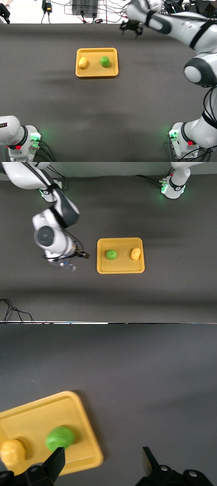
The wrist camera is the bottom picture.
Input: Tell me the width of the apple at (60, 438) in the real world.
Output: 7.7cm
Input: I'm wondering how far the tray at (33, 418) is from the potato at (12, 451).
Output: 11.2cm
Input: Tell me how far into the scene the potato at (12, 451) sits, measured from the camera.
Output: 38.8cm
